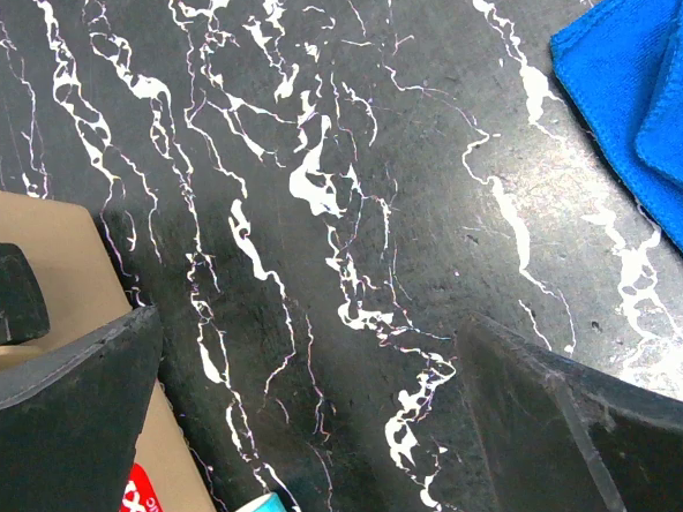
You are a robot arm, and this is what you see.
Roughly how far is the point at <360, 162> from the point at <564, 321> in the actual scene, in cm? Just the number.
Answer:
13.3
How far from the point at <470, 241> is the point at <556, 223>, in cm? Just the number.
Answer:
4.1
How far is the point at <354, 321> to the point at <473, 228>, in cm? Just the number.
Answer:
8.1
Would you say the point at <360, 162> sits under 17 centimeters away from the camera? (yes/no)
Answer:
no
